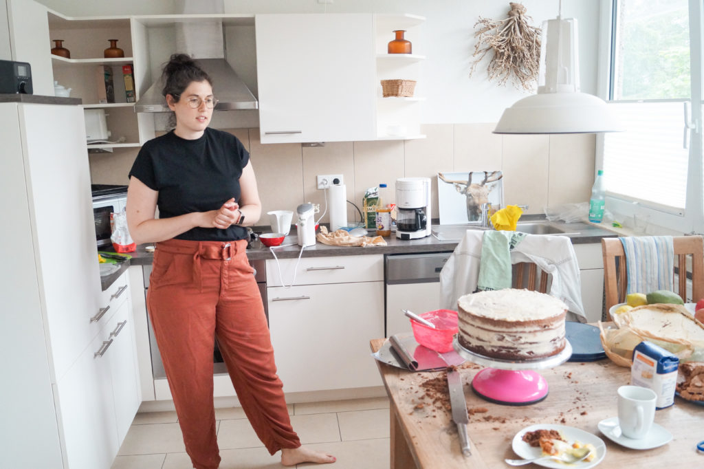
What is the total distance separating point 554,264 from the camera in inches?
81.5

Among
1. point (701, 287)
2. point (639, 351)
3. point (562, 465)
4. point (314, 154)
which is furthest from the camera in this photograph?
point (314, 154)

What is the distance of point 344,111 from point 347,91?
0.10m

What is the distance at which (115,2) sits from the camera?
9.80 feet

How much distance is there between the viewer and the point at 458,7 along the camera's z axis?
315cm

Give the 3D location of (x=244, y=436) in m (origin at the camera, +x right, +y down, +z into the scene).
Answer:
(-0.50, 0.93, 2.66)

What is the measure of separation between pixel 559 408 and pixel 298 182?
2.17 metres

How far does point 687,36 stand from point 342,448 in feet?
7.73

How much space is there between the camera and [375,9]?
3111 mm

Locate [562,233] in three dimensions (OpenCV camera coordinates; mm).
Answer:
(1099, -5, 3000)

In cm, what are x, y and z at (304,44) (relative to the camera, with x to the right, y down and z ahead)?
(-23, -93, 280)

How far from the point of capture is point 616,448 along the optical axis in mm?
1151

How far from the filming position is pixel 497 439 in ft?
3.94

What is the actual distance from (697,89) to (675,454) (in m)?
1.89

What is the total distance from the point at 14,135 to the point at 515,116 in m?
1.38

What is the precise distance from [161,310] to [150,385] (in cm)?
87

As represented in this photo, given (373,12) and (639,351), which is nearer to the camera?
(639,351)

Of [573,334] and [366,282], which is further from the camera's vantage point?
[366,282]

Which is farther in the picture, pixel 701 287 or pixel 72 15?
pixel 72 15

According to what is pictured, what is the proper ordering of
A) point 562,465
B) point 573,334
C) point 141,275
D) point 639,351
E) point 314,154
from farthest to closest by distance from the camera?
point 314,154
point 141,275
point 573,334
point 639,351
point 562,465

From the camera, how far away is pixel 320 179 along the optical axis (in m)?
3.21

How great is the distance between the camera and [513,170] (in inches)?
132

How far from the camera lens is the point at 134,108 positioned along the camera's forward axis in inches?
107
